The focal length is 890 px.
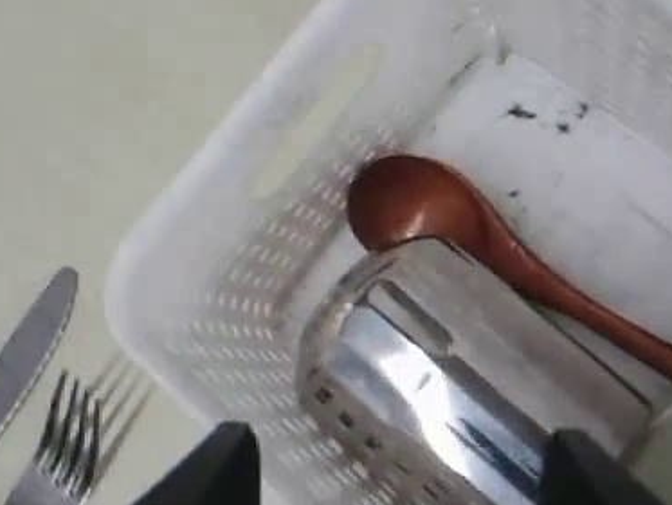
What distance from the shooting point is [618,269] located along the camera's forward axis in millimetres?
273

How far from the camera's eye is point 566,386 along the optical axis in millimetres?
220

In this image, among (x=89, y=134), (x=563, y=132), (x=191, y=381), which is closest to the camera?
(x=191, y=381)

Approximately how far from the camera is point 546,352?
0.739ft

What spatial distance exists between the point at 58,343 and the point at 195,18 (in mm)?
128

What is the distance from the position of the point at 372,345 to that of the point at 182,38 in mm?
160

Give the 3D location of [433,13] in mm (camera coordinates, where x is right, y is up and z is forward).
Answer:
(28, 67, 251)

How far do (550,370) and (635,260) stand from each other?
69 millimetres

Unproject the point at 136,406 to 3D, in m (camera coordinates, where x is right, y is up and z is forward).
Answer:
(-0.069, -0.054, 0.313)

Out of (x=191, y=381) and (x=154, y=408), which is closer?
(x=191, y=381)

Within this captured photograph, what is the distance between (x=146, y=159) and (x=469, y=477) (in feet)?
0.568

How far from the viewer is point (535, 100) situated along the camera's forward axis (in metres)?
0.289

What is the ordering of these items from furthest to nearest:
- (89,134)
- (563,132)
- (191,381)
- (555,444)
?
(89,134)
(563,132)
(191,381)
(555,444)

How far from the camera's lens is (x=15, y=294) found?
332 mm

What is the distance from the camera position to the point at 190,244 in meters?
0.223

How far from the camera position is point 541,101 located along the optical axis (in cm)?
28.8

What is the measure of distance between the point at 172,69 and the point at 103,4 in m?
0.040

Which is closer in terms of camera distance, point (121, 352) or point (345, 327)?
point (345, 327)

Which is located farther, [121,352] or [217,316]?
[121,352]

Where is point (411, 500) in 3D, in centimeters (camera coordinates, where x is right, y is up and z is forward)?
(2.0, -6.4, 22.8)

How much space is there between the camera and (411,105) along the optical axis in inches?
11.23

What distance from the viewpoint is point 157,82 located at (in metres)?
0.331

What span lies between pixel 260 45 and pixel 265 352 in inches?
4.54
